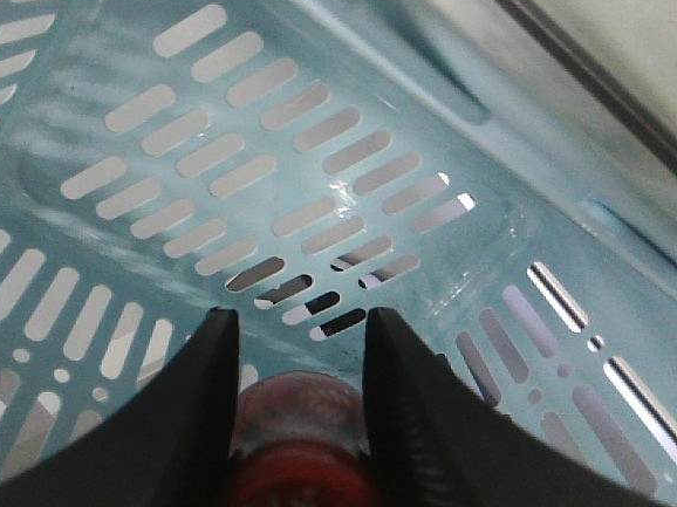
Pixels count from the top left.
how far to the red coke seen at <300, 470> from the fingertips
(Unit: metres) 0.034
